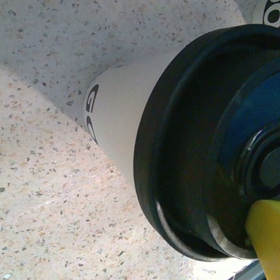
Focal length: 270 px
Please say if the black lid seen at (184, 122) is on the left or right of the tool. Right.
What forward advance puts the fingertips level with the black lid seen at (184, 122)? 0.5 cm.
